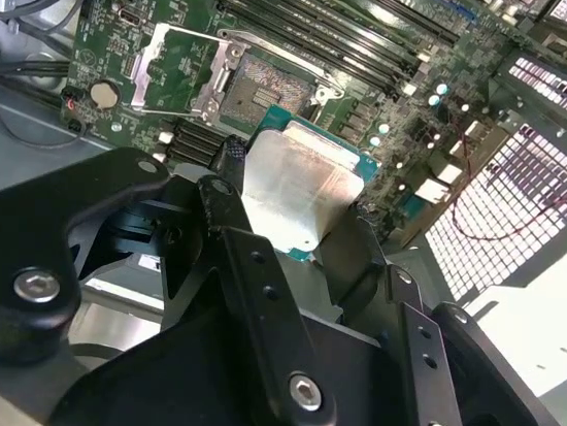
camera-to-spot at (x=354, y=43) distance ... 11.4 inches
line length the spot at (x=177, y=40) to the spot at (x=354, y=43) ... 4.9 inches
dist the spot at (x=39, y=42) to the spot at (x=419, y=371) ... 13.6 inches
camera depth of the spot at (x=39, y=42) ... 11.8 inches
the spot at (x=419, y=371) distance from viewpoint ... 3.2 inches
3D distance between the spot at (x=24, y=256) and the spot at (x=328, y=385) ... 2.1 inches
the spot at (x=328, y=385) camera depth ... 2.6 inches
